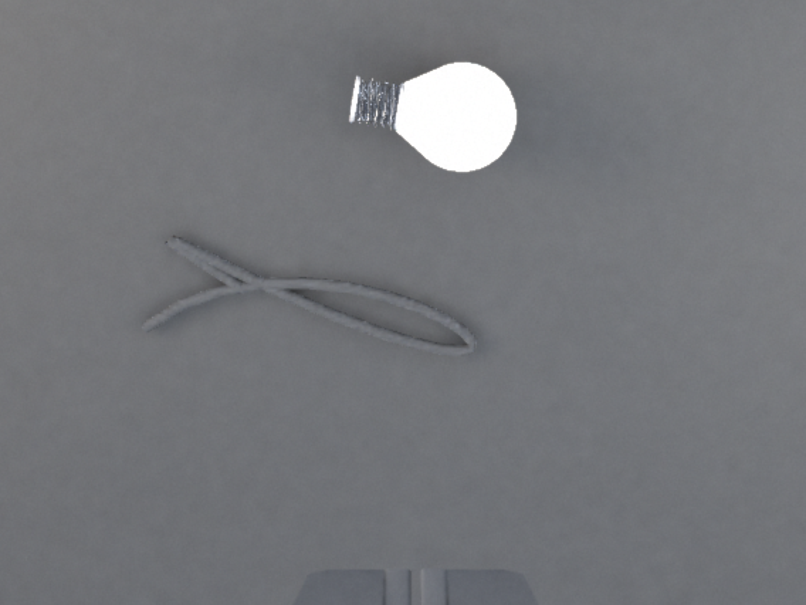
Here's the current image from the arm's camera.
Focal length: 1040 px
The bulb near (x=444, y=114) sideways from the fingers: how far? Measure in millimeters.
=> Roughly 11 millimeters to the right.
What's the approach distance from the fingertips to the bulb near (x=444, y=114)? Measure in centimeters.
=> Around 26.2 centimeters to go.
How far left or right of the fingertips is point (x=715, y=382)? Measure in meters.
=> 0.125 meters to the right, approximately.
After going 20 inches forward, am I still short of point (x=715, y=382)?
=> No.
